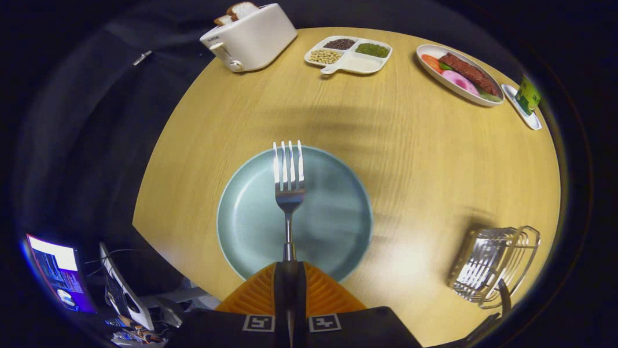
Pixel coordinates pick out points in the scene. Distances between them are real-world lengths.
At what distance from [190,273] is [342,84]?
18.59 inches

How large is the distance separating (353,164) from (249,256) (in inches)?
7.81

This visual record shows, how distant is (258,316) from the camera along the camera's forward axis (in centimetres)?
5.7

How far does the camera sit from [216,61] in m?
0.469

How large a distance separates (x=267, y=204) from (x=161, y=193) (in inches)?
11.09

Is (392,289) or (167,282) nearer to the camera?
(392,289)

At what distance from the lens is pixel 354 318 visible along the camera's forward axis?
5.6 centimetres

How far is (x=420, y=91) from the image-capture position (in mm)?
250

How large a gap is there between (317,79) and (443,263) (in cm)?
38.4

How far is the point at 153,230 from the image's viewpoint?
302 mm

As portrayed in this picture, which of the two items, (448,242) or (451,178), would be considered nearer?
(448,242)

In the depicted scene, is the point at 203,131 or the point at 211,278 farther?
the point at 203,131

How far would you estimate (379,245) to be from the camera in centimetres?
20.0

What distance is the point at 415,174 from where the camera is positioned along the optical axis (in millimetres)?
215

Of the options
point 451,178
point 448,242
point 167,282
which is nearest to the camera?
point 448,242

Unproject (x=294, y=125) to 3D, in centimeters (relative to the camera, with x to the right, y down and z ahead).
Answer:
(-2.2, -8.7, 28.5)

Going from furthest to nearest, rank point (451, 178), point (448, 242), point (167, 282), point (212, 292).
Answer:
1. point (167, 282)
2. point (212, 292)
3. point (451, 178)
4. point (448, 242)

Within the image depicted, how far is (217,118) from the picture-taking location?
0.344m

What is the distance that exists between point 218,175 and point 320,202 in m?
0.182

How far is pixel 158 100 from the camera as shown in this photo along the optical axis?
579mm

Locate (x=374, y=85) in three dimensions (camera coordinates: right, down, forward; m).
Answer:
(0.111, -0.170, 0.273)

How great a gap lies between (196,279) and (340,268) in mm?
262

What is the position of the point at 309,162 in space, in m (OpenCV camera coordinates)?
(0.001, -0.017, 0.243)
